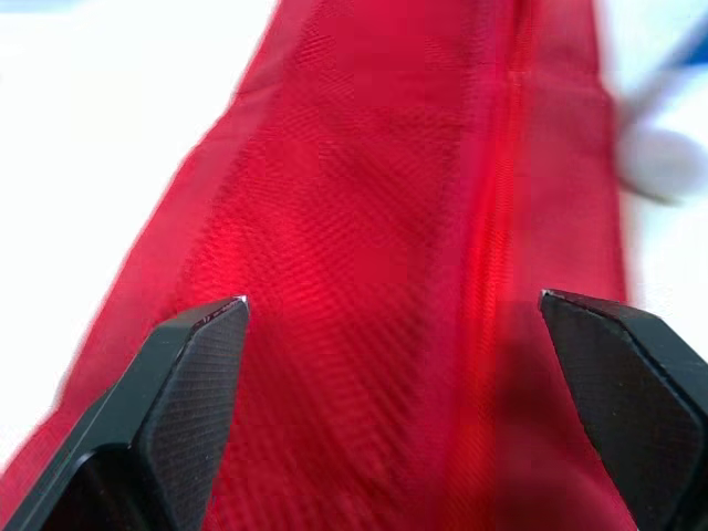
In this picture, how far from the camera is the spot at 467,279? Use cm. 12.0 centimeters
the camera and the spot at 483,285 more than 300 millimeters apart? No
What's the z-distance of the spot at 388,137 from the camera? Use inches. 6.1 inches
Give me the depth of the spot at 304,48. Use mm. 208 millimeters
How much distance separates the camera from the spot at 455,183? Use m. 0.138 meters
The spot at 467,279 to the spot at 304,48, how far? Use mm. 149 millimeters
